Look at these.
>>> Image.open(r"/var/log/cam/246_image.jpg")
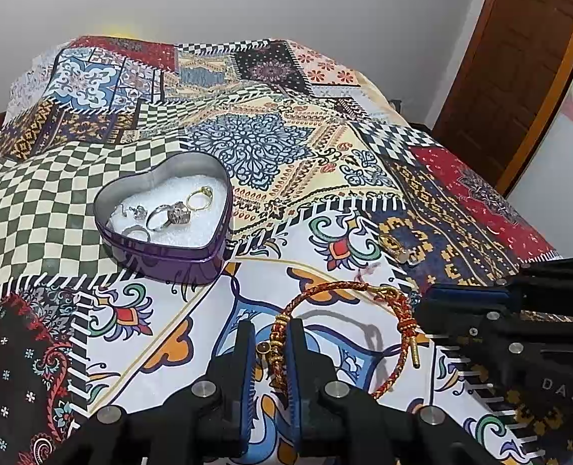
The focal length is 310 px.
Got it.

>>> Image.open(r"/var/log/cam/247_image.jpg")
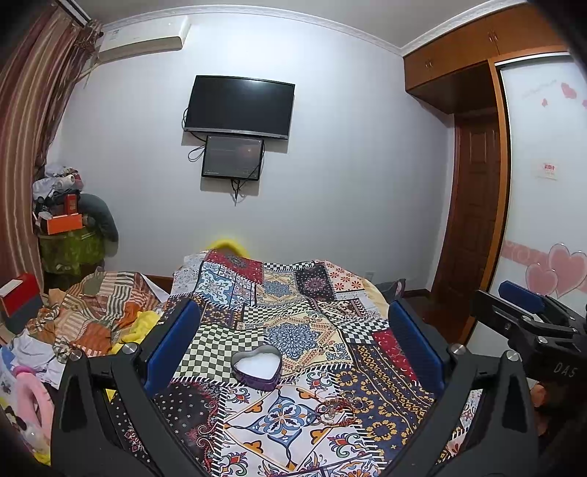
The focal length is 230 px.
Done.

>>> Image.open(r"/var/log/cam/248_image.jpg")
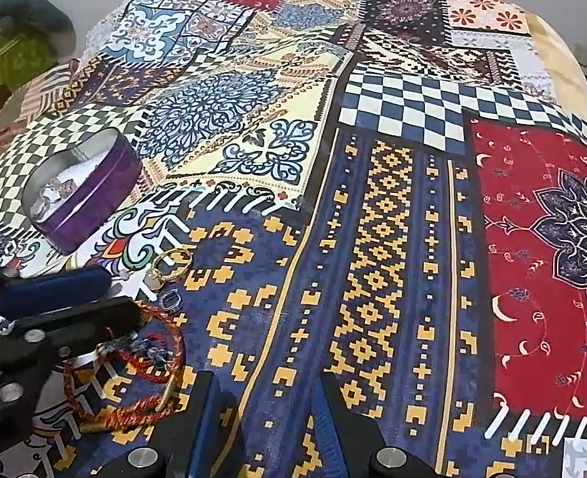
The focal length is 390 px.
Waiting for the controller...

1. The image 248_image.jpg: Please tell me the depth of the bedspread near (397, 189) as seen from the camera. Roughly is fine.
About 21 cm.
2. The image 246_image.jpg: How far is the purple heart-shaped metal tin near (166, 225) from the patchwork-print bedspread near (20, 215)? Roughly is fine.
About 14 cm.
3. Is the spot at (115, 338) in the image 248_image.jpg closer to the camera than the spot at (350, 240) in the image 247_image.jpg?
Yes.
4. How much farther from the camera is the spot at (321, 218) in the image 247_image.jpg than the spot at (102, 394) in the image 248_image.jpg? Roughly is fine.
159 cm.
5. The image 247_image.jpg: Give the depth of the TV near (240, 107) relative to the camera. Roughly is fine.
About 134 cm.
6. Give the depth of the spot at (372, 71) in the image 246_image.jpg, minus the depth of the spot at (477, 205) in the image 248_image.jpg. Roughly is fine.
144 cm.
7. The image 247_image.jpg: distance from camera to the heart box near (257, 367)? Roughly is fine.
About 38 cm.
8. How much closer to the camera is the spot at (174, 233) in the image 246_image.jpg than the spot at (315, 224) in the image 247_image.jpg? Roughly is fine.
154 cm.
